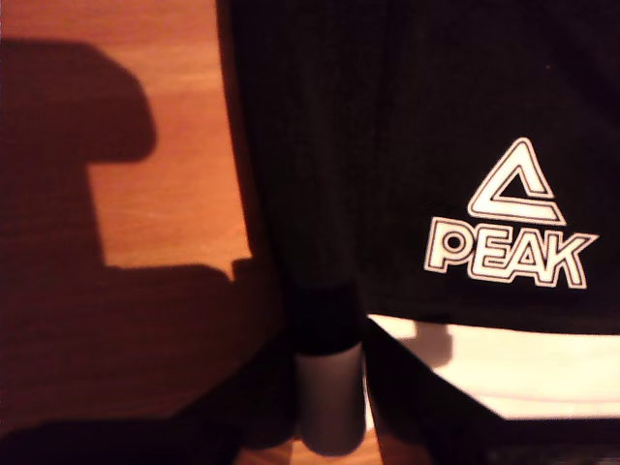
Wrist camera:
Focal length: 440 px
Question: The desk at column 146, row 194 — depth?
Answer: approx. 11.7 centimetres

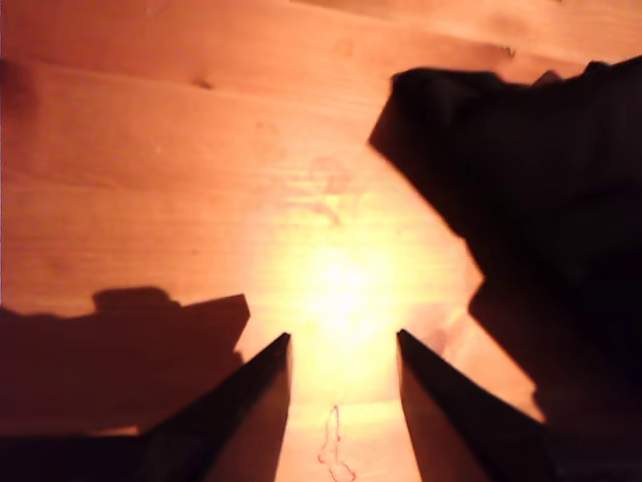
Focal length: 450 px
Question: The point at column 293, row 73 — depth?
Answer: approx. 21.1 centimetres

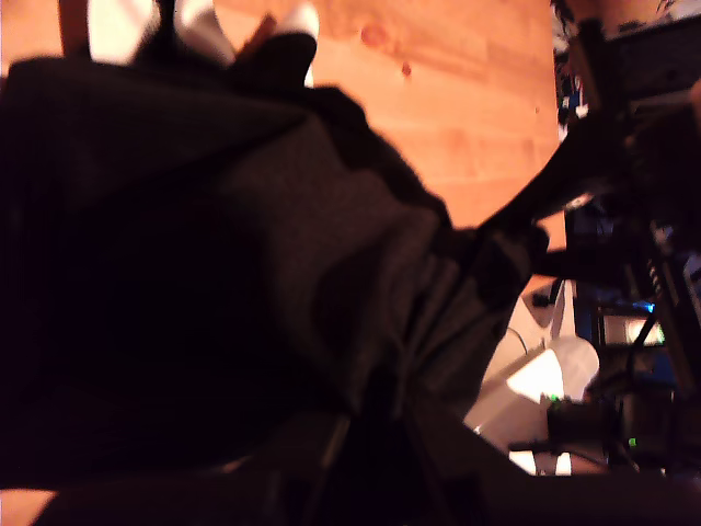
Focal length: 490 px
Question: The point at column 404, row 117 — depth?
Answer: approx. 38.3 centimetres

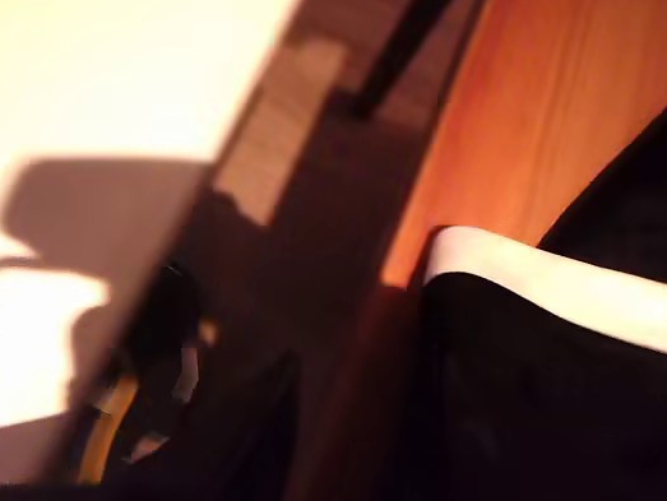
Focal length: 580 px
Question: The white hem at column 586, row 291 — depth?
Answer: approx. 22.6 centimetres

